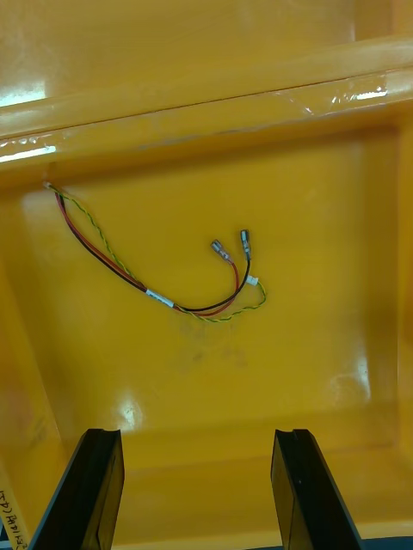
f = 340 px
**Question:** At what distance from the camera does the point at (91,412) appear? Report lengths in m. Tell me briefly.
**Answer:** The distance from the camera to the point at (91,412) is 0.296 metres.

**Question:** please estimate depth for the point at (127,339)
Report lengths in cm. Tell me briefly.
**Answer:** In camera coordinates, the point at (127,339) has a depth of 27.6 centimetres.

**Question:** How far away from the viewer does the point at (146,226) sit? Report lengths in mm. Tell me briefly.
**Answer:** The distance from the camera to the point at (146,226) is 251 millimetres.

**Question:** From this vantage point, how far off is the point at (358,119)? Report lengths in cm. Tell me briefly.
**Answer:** The depth of the point at (358,119) is 17.8 centimetres.

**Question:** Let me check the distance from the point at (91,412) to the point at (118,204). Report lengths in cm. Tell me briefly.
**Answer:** A string stretched from the point at (91,412) to the point at (118,204) would measure 18.2 centimetres.

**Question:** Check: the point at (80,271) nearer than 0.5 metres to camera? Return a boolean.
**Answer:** true

